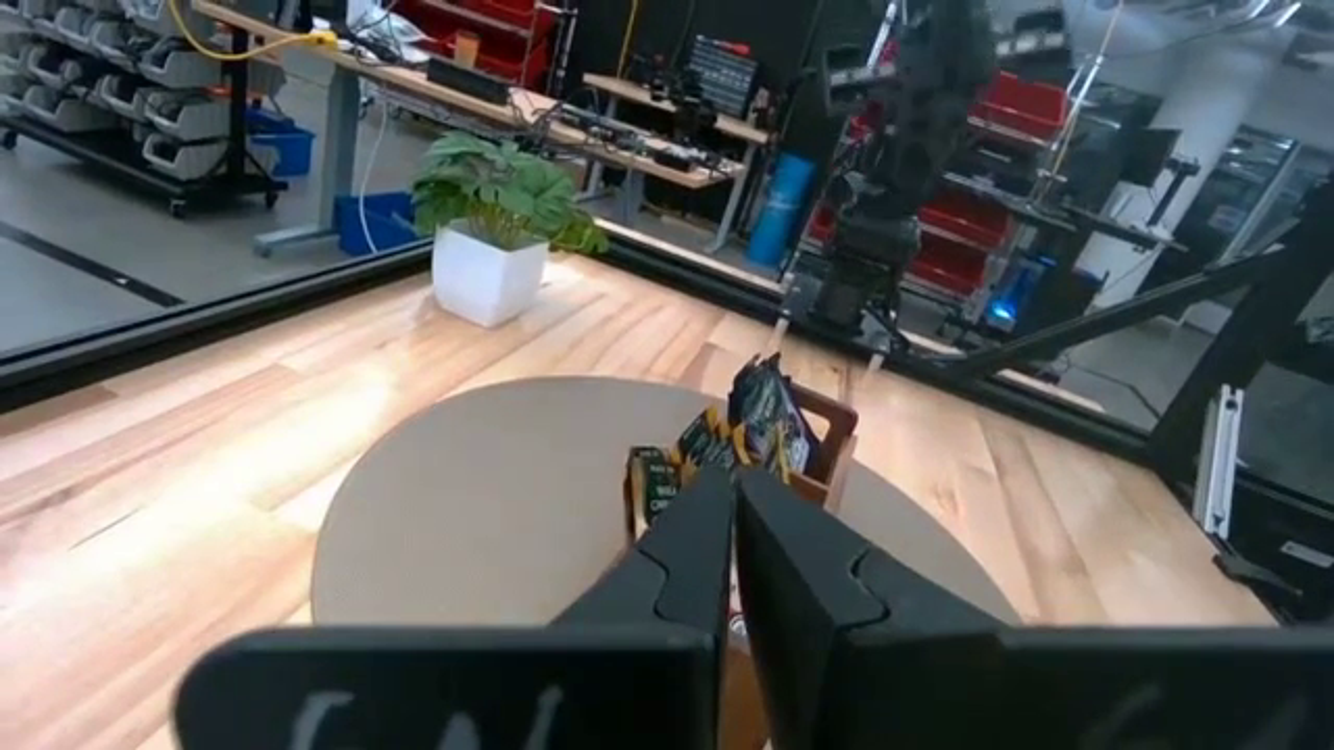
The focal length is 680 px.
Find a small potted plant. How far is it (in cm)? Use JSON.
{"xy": [492, 194], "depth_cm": 47.1}
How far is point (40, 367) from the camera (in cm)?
32.1
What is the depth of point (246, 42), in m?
2.423
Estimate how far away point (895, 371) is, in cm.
73.0
